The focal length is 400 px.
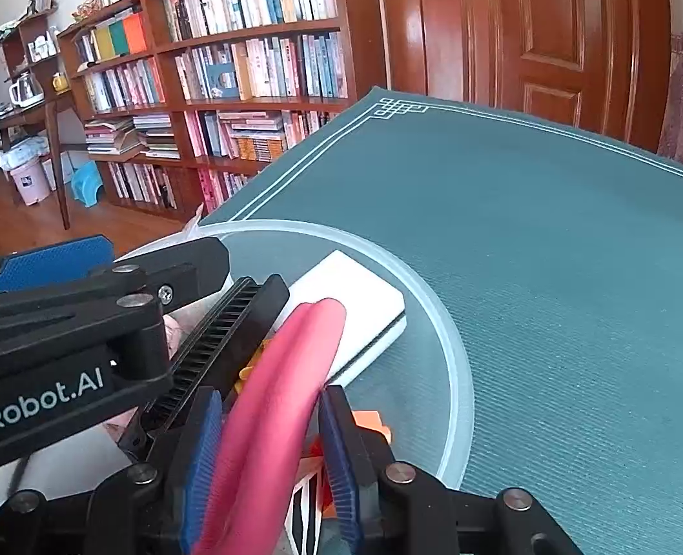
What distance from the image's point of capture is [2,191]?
257.1 centimetres

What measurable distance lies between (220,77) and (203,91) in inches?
4.31

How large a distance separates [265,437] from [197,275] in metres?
0.055

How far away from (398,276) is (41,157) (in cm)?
302.4

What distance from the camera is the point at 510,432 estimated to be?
0.159m

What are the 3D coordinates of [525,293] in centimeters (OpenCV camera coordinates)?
(11.4, 0.8, 22.4)

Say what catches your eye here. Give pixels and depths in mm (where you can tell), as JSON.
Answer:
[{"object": "clear container", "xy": [441, 317]}, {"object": "pink foam tube", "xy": [273, 433], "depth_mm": 105}]

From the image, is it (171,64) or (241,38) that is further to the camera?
(171,64)

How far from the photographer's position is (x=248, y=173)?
1410 millimetres

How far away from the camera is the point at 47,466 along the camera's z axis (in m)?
0.088

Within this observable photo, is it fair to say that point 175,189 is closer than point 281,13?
No

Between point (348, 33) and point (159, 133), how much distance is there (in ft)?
3.291

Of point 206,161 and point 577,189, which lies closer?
point 577,189

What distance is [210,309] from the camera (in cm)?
18.2

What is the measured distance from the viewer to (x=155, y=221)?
5.857ft

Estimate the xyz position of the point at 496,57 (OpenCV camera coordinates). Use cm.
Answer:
(46.5, -61.4, 93.8)

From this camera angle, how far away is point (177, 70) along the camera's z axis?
1.295m

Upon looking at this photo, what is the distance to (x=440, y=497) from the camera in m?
0.070
